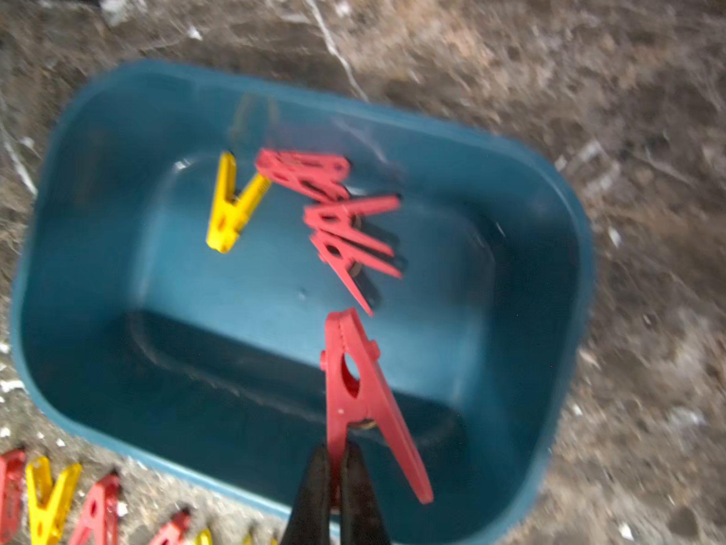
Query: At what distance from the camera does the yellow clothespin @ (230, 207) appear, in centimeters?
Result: Looks like 18.1 cm.
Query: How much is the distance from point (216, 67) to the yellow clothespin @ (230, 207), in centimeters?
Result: About 9.6 cm, straight-line.
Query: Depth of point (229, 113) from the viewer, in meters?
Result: That's 0.150 m.
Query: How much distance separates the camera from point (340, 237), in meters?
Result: Maybe 0.184 m.
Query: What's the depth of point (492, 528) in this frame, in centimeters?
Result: Somewhere near 12.4 cm.
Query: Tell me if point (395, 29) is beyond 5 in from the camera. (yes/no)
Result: yes
